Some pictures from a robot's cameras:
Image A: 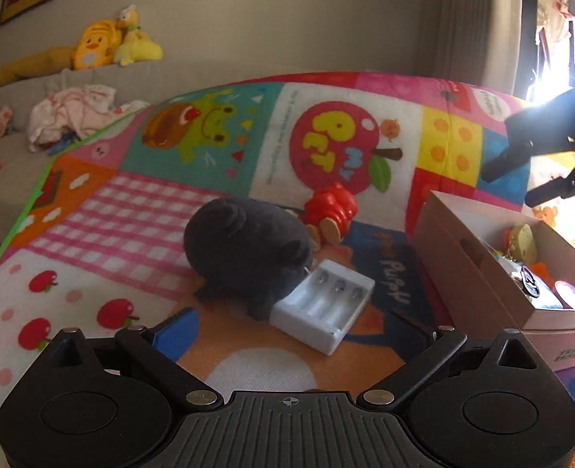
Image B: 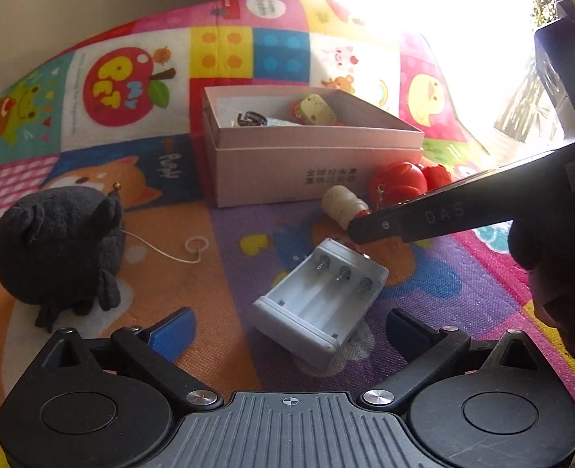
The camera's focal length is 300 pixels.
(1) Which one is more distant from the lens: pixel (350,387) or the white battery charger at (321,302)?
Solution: white battery charger at (321,302)
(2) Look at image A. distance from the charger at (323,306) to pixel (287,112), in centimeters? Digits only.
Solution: 27.3
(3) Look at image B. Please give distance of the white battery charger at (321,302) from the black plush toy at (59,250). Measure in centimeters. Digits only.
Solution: 14.2
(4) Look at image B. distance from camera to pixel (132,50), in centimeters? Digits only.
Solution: 34.9
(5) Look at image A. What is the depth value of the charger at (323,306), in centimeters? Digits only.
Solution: 20.6
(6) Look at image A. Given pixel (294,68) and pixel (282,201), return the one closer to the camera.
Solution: pixel (282,201)
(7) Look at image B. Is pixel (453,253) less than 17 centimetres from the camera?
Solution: No.
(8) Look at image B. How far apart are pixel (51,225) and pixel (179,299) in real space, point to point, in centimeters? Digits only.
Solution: 8.6
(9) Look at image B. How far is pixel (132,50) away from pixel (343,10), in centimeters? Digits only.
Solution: 39.7
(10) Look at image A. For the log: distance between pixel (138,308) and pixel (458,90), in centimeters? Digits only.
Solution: 50.9
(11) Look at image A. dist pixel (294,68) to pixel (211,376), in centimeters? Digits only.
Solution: 99.8
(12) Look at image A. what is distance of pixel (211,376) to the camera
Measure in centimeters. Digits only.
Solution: 15.4
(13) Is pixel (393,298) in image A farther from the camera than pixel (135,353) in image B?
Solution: Yes.
